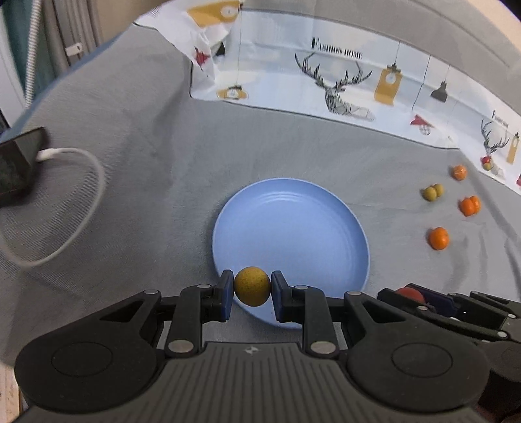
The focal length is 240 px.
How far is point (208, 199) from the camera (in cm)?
32.4
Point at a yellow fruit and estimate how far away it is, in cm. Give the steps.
Position in the image: (252, 285)
Edges: (252, 266), (252, 306)
Apparent size = 306 − 266 = 40 px
Physical size ≈ 2.3 cm
Distance from the camera = focal length × physical size / apparent size = 240 × 2.3 / 40 = 13.8 cm
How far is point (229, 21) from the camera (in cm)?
38.7
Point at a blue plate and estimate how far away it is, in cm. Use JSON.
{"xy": [290, 226], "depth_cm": 31.2}
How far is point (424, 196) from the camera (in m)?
0.376
